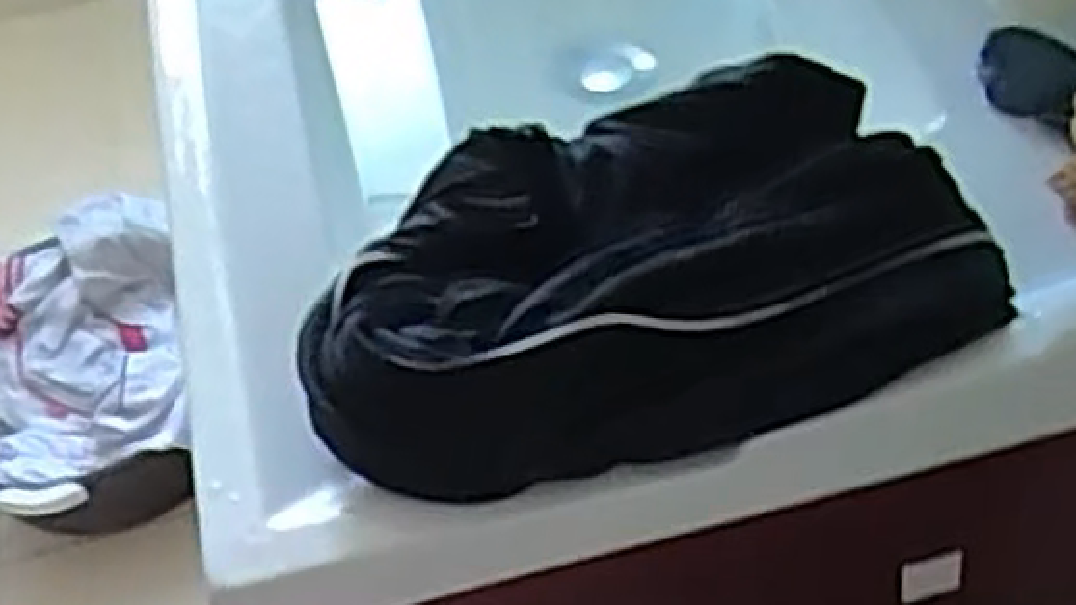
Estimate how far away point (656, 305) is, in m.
0.506
